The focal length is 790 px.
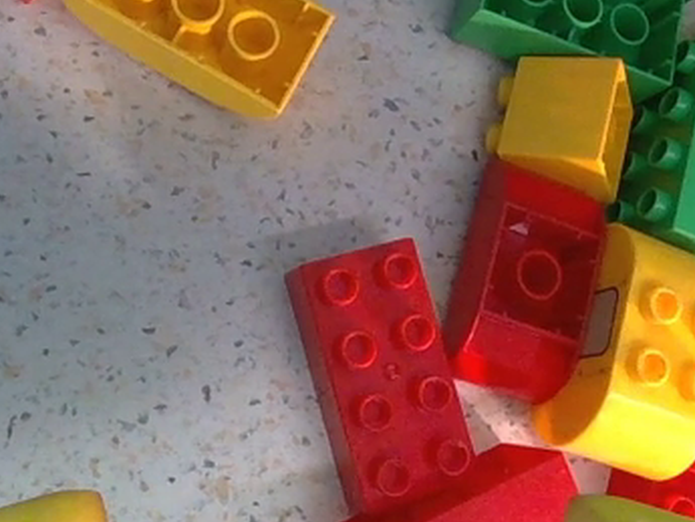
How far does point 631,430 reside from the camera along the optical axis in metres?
0.197

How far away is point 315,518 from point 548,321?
0.265 ft

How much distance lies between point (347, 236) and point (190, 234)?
4.4cm

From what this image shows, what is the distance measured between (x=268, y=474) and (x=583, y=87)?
13.5cm

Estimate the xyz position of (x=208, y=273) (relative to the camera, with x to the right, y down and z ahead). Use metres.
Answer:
(-0.037, 0.003, 0.207)

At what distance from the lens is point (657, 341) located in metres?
0.199

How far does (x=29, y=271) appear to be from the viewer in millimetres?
195

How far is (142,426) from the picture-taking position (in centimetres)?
19.7

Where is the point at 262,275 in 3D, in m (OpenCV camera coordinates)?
(-0.023, 0.004, 0.212)

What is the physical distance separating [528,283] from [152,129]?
10.9cm

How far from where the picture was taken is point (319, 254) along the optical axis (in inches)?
8.54

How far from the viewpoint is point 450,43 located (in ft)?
0.782

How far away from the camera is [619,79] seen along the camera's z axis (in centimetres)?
21.9

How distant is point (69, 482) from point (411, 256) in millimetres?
101

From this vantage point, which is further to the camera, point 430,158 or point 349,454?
point 430,158

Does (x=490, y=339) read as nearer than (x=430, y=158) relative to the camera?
Yes

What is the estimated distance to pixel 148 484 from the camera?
0.642ft

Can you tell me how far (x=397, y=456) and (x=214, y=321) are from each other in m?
0.058

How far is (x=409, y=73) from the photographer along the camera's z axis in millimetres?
233

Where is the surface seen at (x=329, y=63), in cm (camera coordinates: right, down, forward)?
(-0.5, -5.7, 22.6)

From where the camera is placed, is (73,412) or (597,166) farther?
(597,166)
